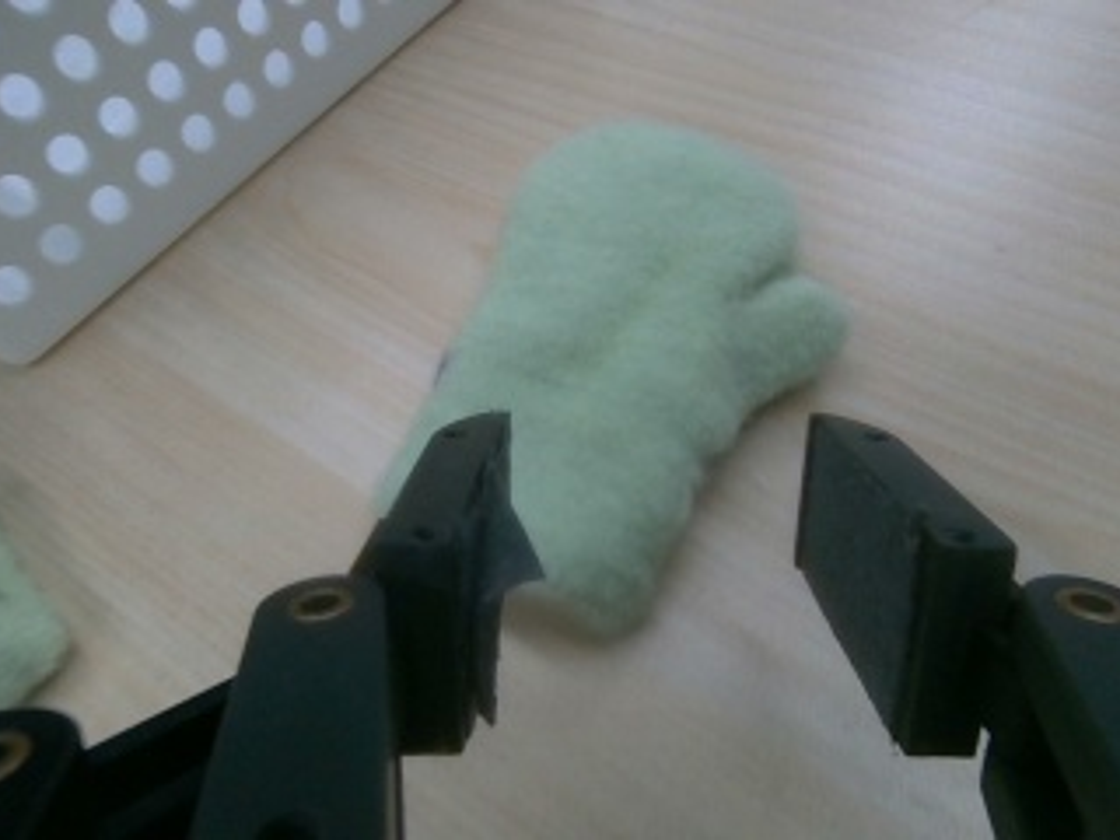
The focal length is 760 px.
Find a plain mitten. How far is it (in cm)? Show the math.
Location: (635, 390)
Endpoints: (485, 288), (737, 438)
Apparent size = sqrt((737 - 485)^2 + (438 - 288)^2) = 293 px
True size ≈ 6.5 cm
Depth = focal length * true size / apparent size = 760 * 6.5 / 293 = 16.9 cm
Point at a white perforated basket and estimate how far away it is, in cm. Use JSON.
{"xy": [110, 145], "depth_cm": 18.1}
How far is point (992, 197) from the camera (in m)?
0.196
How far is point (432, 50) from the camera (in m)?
0.247
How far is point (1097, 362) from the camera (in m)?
0.168
